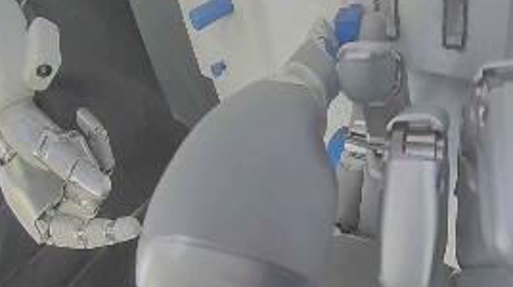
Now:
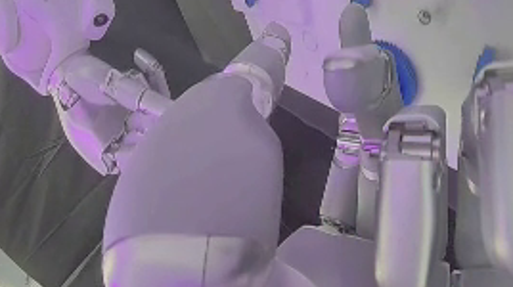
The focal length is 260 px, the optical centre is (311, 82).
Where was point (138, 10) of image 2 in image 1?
[111, 56]
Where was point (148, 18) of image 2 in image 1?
[120, 65]
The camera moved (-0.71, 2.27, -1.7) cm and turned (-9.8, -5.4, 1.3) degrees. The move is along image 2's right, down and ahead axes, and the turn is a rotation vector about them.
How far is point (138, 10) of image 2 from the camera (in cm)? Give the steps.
Same point in image 1: (111, 56)
Lens distortion: too large to triangulate
Depth by eye ≈ 96.1 cm
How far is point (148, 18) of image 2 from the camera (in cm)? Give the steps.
Same point in image 1: (120, 65)
Lens distortion: too large to triangulate
Depth by eye ≈ 100.8 cm
